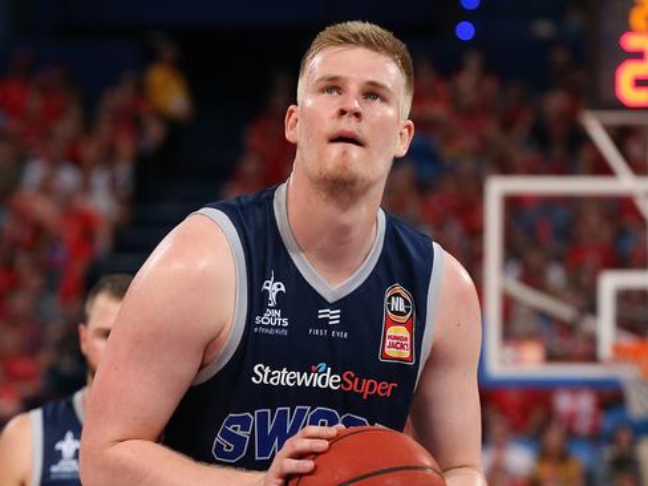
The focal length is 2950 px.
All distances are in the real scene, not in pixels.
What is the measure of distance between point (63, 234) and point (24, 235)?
400mm

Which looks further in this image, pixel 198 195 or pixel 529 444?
pixel 198 195

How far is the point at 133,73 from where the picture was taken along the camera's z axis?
104ft

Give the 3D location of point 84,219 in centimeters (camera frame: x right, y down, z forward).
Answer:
(-227, -22, 2789)

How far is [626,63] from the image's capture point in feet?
59.8

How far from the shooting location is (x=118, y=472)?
6356 millimetres

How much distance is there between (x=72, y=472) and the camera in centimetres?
1001

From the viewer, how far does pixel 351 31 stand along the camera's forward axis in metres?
7.00

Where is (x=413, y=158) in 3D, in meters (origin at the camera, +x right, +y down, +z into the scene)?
(0.87, -0.82, 28.53)

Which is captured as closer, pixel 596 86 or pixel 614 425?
pixel 596 86

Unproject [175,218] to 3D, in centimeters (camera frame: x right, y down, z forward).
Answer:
(-153, -25, 3041)

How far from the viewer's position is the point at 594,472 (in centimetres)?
2066

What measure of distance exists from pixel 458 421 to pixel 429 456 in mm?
1002

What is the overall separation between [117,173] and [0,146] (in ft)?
4.05

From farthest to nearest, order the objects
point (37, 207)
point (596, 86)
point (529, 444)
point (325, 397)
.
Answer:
1. point (37, 207)
2. point (529, 444)
3. point (596, 86)
4. point (325, 397)

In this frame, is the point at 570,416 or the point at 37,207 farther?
the point at 37,207

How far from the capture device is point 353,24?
7117 millimetres

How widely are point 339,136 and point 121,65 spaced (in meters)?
25.7

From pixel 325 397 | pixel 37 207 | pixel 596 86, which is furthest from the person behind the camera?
pixel 37 207

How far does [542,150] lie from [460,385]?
69.2 ft

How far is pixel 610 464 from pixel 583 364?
0.70m

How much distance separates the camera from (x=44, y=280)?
2697 cm

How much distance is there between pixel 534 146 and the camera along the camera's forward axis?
1110 inches
